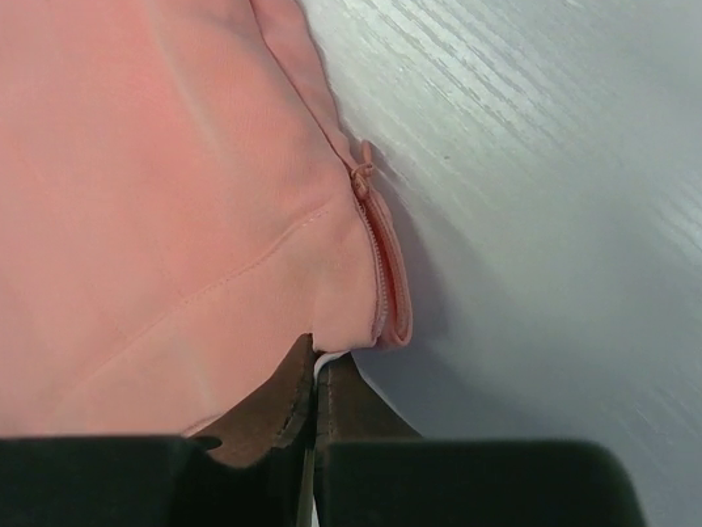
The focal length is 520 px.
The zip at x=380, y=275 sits 13.7 cm from the camera.
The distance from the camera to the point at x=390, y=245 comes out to 13.9 cm.
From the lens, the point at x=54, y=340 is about 19.3 cm away.
